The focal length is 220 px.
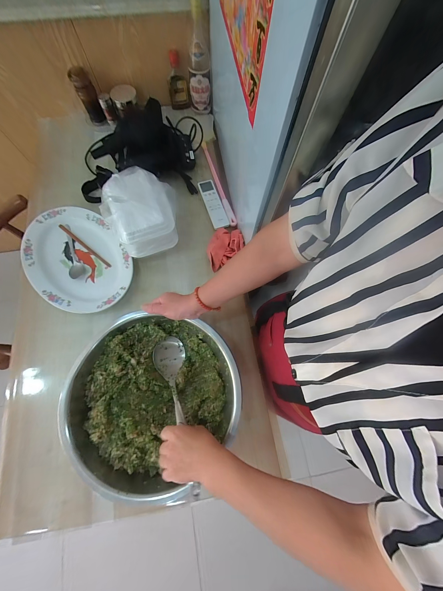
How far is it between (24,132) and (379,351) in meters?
1.29

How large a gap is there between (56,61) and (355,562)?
47.89 inches

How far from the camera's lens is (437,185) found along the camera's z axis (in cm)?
15.4

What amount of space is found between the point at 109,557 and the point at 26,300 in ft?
4.53

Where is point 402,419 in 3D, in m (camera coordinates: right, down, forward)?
(0.156, 0.107, 0.193)

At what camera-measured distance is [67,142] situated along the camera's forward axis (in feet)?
2.44

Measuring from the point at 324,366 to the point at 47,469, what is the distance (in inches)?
24.24

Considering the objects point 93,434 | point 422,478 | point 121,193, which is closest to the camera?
point 422,478

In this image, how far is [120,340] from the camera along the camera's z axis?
48.6 cm

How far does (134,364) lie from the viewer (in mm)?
495

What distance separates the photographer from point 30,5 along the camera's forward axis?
1.868 ft

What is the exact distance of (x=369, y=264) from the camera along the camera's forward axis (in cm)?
21.1

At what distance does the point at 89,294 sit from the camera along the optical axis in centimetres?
60.0

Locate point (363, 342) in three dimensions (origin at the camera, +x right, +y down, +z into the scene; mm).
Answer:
(133, 44, 210)

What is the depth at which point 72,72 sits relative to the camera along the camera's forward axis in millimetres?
685

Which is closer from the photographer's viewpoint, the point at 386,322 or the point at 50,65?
the point at 386,322

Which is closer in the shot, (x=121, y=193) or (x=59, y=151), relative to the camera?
(x=121, y=193)

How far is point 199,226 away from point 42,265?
44.7 centimetres

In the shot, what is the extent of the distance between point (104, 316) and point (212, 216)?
1.407ft

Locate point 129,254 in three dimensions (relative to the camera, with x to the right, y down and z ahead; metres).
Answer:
(-0.247, -0.109, 0.602)

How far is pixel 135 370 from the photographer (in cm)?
49.1

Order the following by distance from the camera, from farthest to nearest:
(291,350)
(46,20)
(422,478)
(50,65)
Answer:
(50,65) → (46,20) → (291,350) → (422,478)
